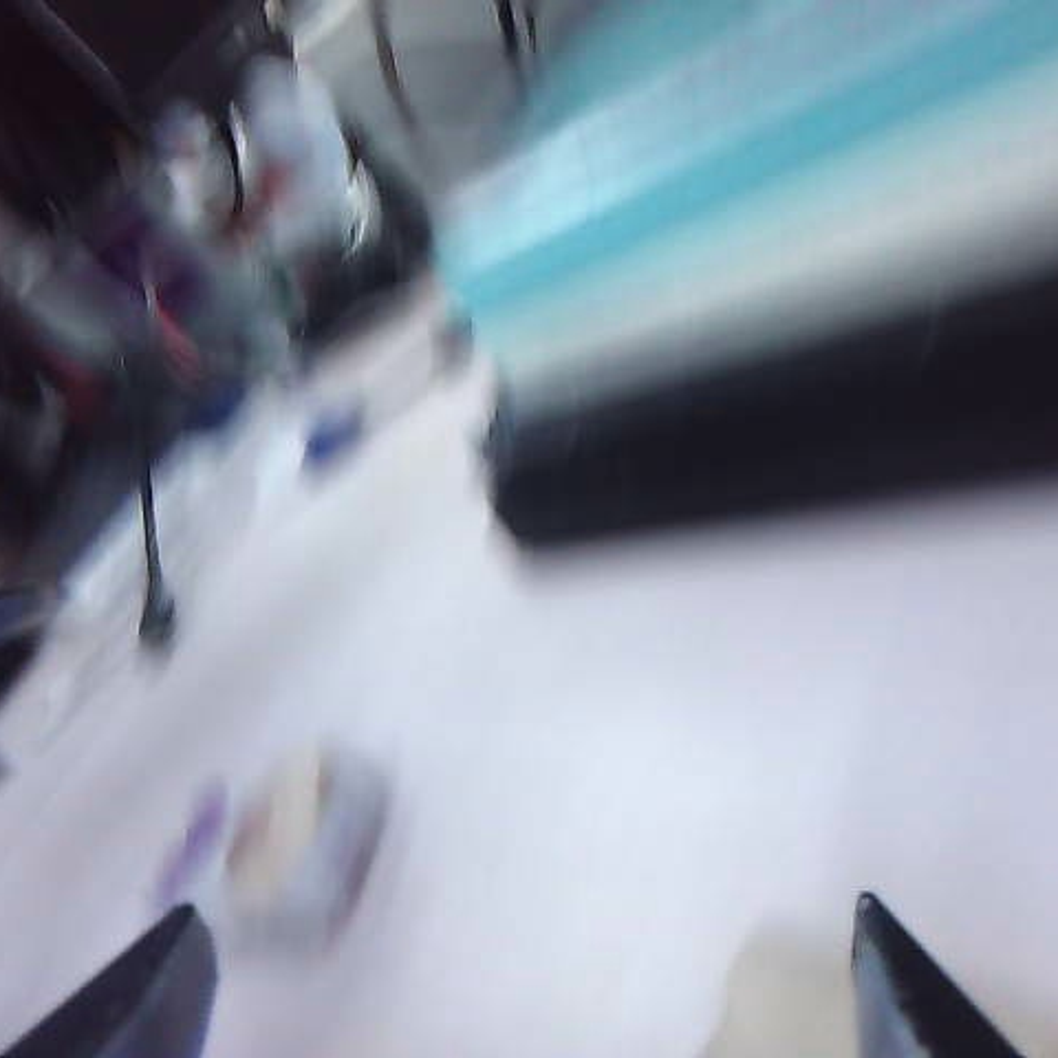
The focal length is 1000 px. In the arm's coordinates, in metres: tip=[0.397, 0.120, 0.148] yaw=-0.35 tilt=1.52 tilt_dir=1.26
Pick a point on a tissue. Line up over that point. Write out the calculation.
Tissue: pixel (799, 1003)
Spot straight below the gripper: below the image
Error right in the image: about -0.030 m
Error up in the image: about 0.055 m
Image right, in the arm's axes = (cos(yaw), sin(yaw)) = (cos(-0.35), sin(-0.35)) = (0.939, -0.343)
Image up, in the arm's axes = (-sin(yaw), cos(yaw)) = (0.343, 0.939)
Move = error right * image right + error up * image up = -0.030 * (0.939, -0.343) + 0.055 * (0.343, 0.939) = (-0.009, 0.062) m
Goal = tip + move = (0.397, 0.120) + (-0.009, 0.062) = (0.388, 0.182) m
Distance to move = sqrt((-0.009)^2 + 0.062^2) = 0.063 m
Lined up before the move (within 0.02 m)? 0.063 >= 0.02, so no
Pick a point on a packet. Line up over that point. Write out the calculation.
Packet: pixel (292, 849)
Spot straight below the gripper: below the image
Error right in the image: about -0.188 m
Error up in the image: about 0.143 m
Image right, in the arm's axes = (cos(yaw), sin(yaw)) = (cos(-0.35), sin(-0.35)) = (0.939, -0.343)
Image up, in the arm's axes = (-sin(yaw), cos(yaw)) = (0.343, 0.939)
Move = error right * image right + error up * image up = -0.188 * (0.939, -0.343) + 0.143 * (0.343, 0.939) = (-0.127, 0.199) m
Goal = tip + move = (0.397, 0.120) + (-0.127, 0.199) = (0.270, 0.319) m
Distance to move = sqrt((-0.127)^2 + 0.199^2) = 0.236 m
Lined up before the move (within 0.02 m)? 0.236 >= 0.02, so no
